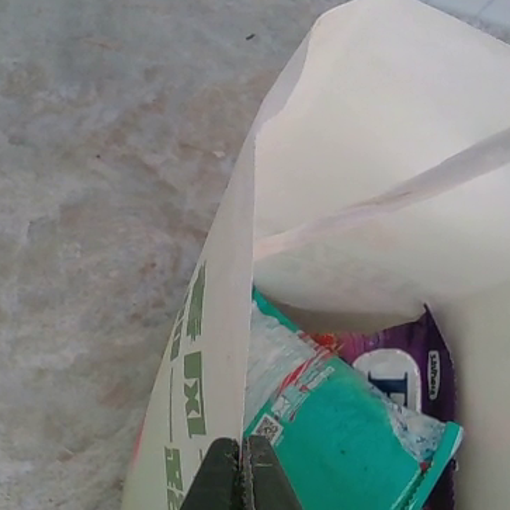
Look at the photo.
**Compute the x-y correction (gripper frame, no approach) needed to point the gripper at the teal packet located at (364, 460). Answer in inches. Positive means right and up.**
(+2.2, -4.2)

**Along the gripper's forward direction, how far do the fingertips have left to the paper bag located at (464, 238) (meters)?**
0.121

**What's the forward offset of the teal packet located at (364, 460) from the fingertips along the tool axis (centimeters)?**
10.4

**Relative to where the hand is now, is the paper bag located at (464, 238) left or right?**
right

